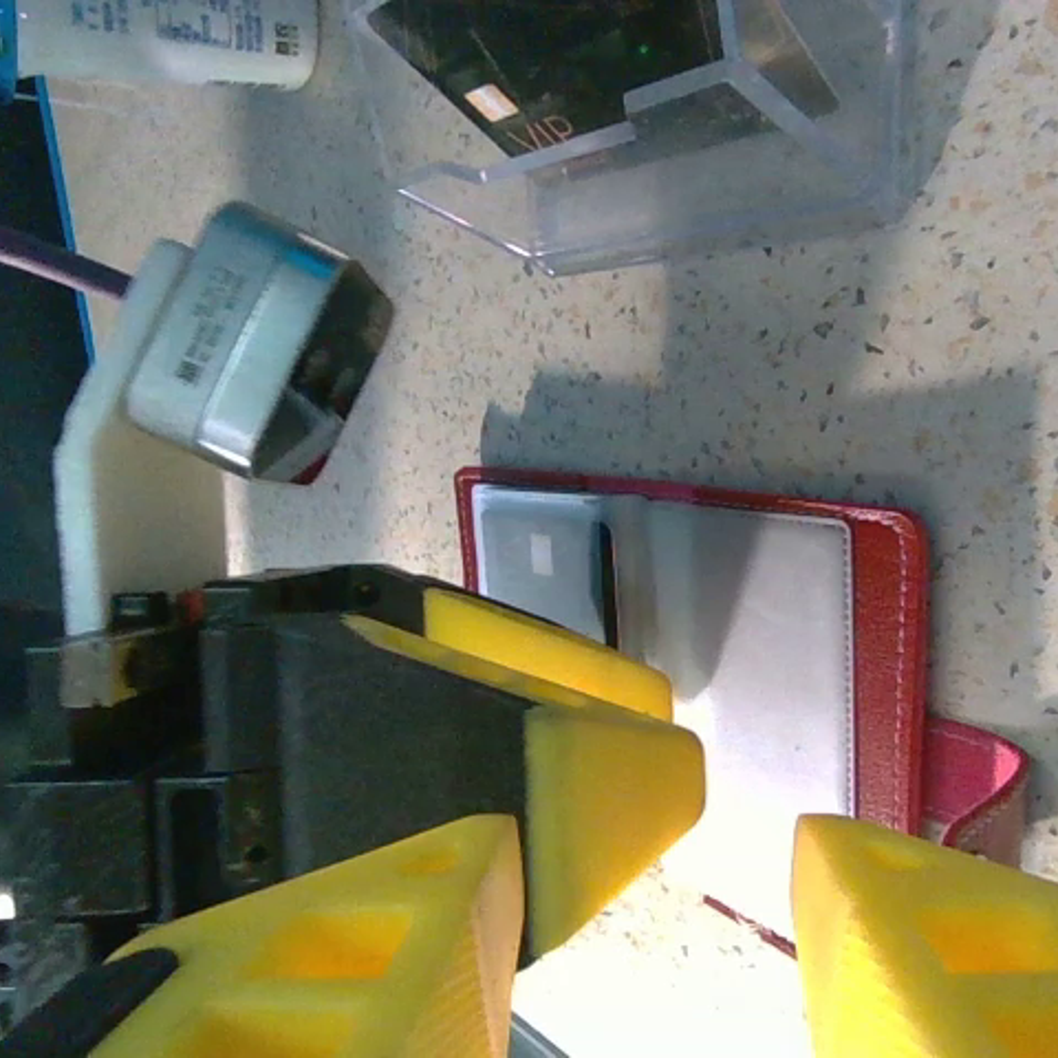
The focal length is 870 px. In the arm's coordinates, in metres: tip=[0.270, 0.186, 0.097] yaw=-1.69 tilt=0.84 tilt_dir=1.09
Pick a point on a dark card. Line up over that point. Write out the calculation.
Dark card: pixel (563, 78)
Going straight down, the gripper lands at: (1016, 663)
Gap right in the picture ≈ -0.086 m
Gap up in the picture ≈ 0.110 m
Picture right, in the arm's axes = (cos(yaw), sin(yaw)) = (cos(-1.69), sin(-1.69)) = (-0.119, -0.993)
Picture up, in the arm's axes = (-sin(yaw), cos(yaw)) = (0.993, -0.119)
Move = gap right * picture right + gap up * picture up = -0.086 * (-0.119, -0.993) + 0.110 * (0.993, -0.119) = (0.119, 0.072) m
New position = tip + move = (0.270, 0.186) + (0.119, 0.072) = (0.389, 0.258) m
Distance to move = sqrt(0.119^2 + 0.072^2) = 0.139 m
Lined up already (within 0.02 m)? 0.139 >= 0.02, so no
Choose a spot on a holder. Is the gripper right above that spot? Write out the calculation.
Holder: pixel (887, 640)
Going straight down, the gripper lands at: (1016, 663)
Gap right in the picture ≈ -0.022 m
Gap up in the picture ≈ 0.001 m
Picture right, in the arm's axes = (cos(yaw), sin(yaw)) = (cos(-1.69), sin(-1.69)) = (-0.119, -0.993)
Picture up, in the arm's axes = (-sin(yaw), cos(yaw)) = (0.993, -0.119)
Move = gap right * picture right + gap up * picture up = -0.022 * (-0.119, -0.993) + 0.001 * (0.993, -0.119) = (0.004, 0.022) m
New position = tip + move = (0.270, 0.186) + (0.004, 0.022) = (0.274, 0.208) m
Distance to move = sqrt(0.004^2 + 0.022^2) = 0.022 m
Lined up (within 0.02 m)? 0.022 >= 0.02, so no
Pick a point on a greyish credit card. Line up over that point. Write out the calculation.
Greyish credit card: pixel (538, 565)
Going straight down, the gripper lands at: (1016, 663)
Gap right in the picture ≈ -0.122 m
Gap up in the picture ≈ 0.001 m
Picture right, in the arm's axes = (cos(yaw), sin(yaw)) = (cos(-1.69), sin(-1.69)) = (-0.119, -0.993)
Picture up, in the arm's axes = (-sin(yaw), cos(yaw)) = (0.993, -0.119)
Move = gap right * picture right + gap up * picture up = -0.122 * (-0.119, -0.993) + 0.001 * (0.993, -0.119) = (0.016, 0.121) m
New position = tip + move = (0.270, 0.186) + (0.016, 0.121) = (0.286, 0.307) m
Distance to move = sqrt(0.016^2 + 0.121^2) = 0.122 m
Lined up already (within 0.02 m)? 0.122 >= 0.02, so no
